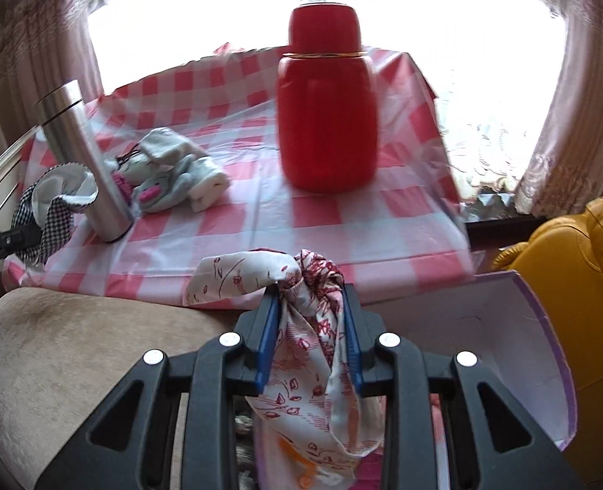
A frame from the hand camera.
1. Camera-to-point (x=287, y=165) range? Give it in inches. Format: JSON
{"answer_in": 12.5}
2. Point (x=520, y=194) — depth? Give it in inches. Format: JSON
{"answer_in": 35.2}
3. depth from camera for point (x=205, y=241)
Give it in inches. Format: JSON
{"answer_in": 11.1}
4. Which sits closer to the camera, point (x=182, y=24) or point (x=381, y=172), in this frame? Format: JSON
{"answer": "point (x=381, y=172)"}
